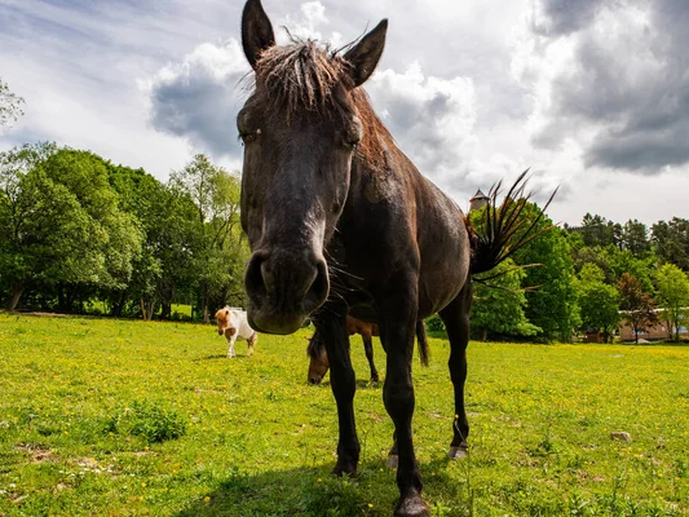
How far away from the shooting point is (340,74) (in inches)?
120

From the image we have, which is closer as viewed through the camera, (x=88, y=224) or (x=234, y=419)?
(x=234, y=419)

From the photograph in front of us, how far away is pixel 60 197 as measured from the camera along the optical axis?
31.9m

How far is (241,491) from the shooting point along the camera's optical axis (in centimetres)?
387

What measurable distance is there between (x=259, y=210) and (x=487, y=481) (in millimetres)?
3637

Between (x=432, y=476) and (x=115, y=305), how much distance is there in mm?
45694

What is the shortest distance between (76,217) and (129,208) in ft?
36.3

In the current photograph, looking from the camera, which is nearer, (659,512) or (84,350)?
(659,512)

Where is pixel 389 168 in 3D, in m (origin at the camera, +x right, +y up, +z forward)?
(0.37, 0.74, 3.70)

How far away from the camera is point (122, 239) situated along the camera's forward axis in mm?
36205

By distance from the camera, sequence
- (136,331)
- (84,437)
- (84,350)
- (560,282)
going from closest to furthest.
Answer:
(84,437) < (84,350) < (136,331) < (560,282)

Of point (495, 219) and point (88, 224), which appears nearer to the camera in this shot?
point (495, 219)

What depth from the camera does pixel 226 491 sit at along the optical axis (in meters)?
3.87

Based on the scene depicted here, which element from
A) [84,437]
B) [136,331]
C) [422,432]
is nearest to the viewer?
[84,437]

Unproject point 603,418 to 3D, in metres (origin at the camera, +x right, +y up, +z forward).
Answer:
(4.96, -3.06, 8.61)

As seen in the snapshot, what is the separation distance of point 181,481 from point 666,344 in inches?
2742

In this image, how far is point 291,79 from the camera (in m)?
2.74

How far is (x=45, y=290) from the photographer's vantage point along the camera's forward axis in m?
41.2

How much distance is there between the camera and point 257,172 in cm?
276

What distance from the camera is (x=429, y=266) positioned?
436 cm

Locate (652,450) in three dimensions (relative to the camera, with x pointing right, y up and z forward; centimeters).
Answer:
(449, -280, 653)

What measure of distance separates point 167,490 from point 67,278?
109ft

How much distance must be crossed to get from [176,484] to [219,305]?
43.9 metres
